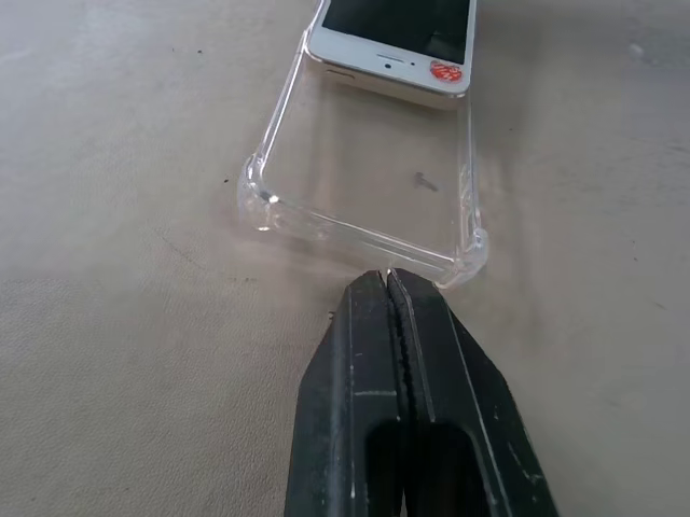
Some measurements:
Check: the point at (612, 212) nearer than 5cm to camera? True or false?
False.
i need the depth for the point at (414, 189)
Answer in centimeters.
11.9cm.
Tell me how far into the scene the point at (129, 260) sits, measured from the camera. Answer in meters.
0.096m.
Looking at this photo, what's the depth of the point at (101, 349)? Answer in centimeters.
8.5cm.
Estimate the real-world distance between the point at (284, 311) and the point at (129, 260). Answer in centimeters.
3.7cm.
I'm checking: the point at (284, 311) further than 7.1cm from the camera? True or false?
True.
